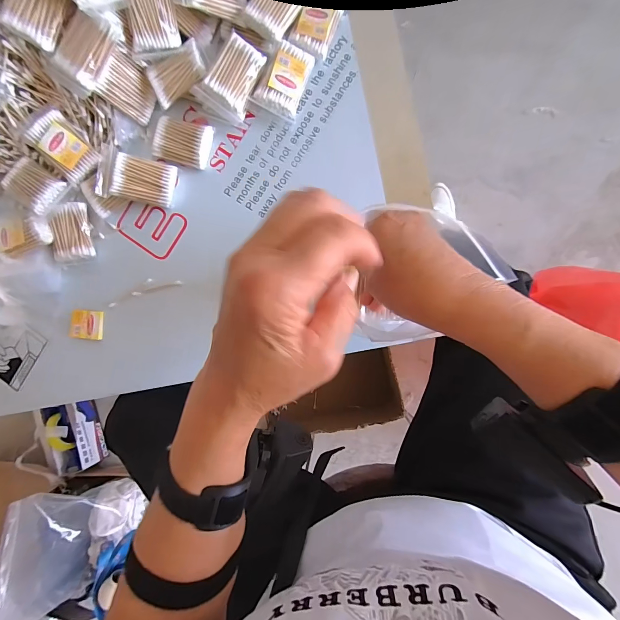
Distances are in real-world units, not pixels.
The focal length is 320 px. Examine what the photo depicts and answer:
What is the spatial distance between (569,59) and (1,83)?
122.0cm

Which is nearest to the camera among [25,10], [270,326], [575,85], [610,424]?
[270,326]

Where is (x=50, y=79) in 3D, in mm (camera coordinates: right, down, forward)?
(-319, -282, 394)

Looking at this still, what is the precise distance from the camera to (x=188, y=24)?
414mm

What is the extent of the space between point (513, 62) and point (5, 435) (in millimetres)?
1818

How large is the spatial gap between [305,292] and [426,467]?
1.181ft

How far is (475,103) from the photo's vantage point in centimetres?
88.2

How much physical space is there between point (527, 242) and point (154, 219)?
866 millimetres

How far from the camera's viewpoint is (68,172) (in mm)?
420

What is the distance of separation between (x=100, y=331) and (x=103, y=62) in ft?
1.082

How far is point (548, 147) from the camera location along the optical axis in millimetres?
886

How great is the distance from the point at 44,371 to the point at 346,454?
700 mm

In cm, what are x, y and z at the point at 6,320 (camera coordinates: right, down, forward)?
(-44.7, 1.6, 45.5)

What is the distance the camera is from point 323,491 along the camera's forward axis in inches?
17.11

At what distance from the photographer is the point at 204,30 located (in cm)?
42.6

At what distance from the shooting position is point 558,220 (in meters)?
0.846

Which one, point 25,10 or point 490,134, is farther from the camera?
point 490,134

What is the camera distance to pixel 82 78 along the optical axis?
14.32 inches

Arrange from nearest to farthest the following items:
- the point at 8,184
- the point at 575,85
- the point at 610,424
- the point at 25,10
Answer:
the point at 610,424, the point at 25,10, the point at 8,184, the point at 575,85

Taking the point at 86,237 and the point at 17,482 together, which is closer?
the point at 86,237

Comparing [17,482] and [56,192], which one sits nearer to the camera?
[56,192]

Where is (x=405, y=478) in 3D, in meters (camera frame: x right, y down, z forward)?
(0.124, 0.221, 0.413)

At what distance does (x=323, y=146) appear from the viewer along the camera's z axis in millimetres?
442
